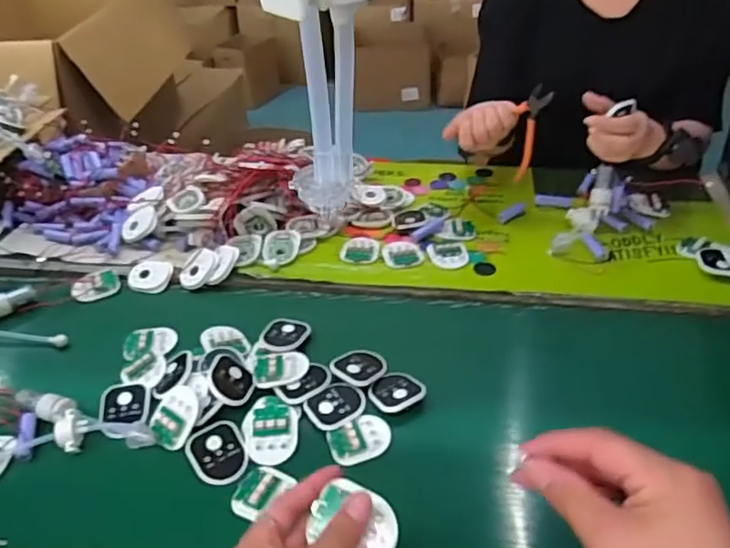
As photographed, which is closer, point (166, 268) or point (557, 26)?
point (166, 268)

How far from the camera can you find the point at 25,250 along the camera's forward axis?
85.6cm

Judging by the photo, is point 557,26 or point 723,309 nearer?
point 723,309

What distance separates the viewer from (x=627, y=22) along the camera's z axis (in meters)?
0.930

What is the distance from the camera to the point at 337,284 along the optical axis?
29.64 inches

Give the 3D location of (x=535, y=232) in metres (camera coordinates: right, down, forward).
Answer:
(0.239, -0.058, 0.837)

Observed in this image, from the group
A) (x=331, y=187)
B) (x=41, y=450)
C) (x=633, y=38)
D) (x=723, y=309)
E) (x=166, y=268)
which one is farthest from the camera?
(x=633, y=38)

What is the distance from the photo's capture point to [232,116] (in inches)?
96.21

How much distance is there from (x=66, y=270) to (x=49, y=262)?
0.032m

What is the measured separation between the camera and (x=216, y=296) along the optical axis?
0.762m

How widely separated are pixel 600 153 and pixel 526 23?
0.368 meters

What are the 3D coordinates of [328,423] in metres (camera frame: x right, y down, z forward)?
(-0.035, 0.145, 0.574)

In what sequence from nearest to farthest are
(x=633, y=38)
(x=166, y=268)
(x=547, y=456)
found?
(x=547, y=456)
(x=166, y=268)
(x=633, y=38)

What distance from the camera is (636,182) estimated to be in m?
0.933

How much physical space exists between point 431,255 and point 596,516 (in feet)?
1.617

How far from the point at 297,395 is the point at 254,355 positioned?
0.084m

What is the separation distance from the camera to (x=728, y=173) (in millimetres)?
923

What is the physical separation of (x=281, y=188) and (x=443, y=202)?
0.810 ft

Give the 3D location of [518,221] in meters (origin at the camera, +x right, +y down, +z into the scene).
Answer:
(0.224, -0.076, 0.867)

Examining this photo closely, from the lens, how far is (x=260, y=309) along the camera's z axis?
73.3cm

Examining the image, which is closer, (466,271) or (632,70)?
(466,271)

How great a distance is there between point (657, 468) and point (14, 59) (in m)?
1.583

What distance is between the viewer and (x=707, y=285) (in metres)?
0.709
